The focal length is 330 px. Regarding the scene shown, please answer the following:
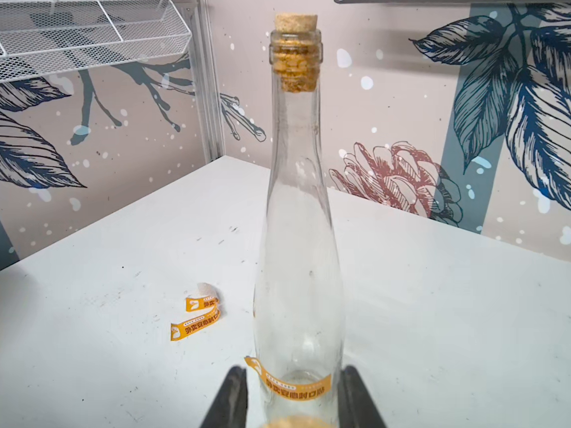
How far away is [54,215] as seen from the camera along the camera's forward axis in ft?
2.070

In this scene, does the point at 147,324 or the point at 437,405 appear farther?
the point at 147,324

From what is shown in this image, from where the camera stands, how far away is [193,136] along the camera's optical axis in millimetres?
838

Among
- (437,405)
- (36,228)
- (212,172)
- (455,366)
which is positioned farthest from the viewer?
(212,172)

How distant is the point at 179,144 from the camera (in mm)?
814

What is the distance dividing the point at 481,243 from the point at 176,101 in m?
0.681

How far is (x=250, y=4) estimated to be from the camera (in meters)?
0.662

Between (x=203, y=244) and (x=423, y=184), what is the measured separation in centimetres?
40.7

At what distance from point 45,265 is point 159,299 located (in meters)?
0.214

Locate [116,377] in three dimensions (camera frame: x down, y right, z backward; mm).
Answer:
(165, -184, -380)

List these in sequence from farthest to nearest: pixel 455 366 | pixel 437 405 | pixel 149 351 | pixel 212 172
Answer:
pixel 212 172
pixel 149 351
pixel 455 366
pixel 437 405

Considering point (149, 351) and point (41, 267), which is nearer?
point (149, 351)

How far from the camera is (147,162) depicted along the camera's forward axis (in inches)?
29.78

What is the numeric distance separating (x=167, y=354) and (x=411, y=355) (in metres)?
0.280

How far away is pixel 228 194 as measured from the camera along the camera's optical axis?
27.32 inches

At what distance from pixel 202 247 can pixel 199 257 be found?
23 mm

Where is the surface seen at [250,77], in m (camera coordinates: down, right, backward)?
(-0.288, -0.079, -0.742)

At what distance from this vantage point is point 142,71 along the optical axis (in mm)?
687

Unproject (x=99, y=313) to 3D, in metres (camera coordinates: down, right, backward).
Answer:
(0.120, -0.244, -0.453)

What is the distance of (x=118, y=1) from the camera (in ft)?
1.854

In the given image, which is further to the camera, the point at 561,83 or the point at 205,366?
the point at 561,83

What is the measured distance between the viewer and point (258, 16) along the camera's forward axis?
2.182 feet

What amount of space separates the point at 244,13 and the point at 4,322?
632mm
